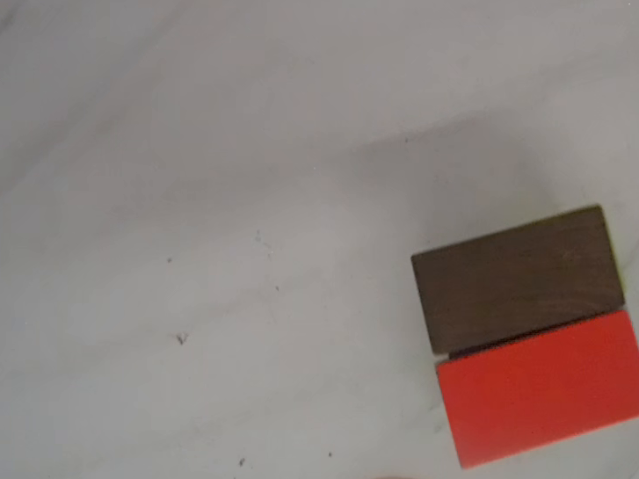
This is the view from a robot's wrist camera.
**Give the depth of point (374, 248) relative to the camera.**
23.9 centimetres

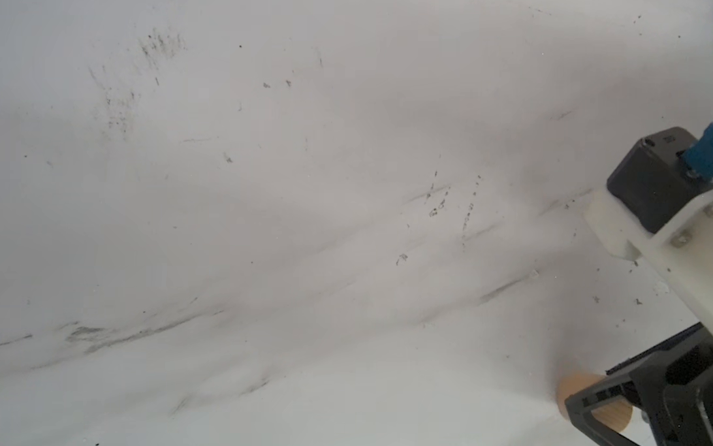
**Give the depth of point (199, 152) relative to the camera.**
25.7 centimetres

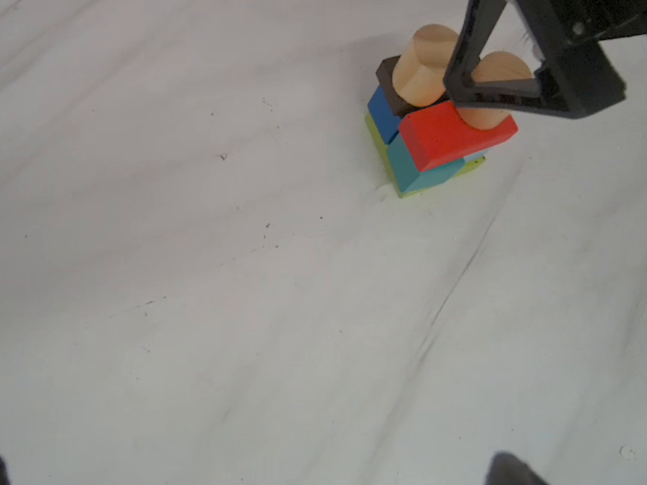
**Give the depth of point (425, 79) relative to the camera.**
26.6 centimetres

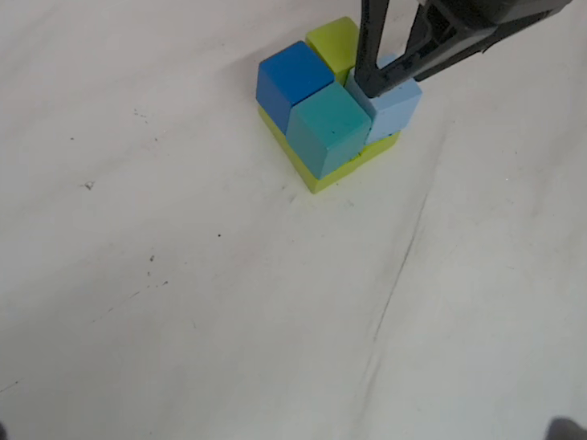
**Give the depth of point (342, 421) relative to the camera.**
26.0 centimetres

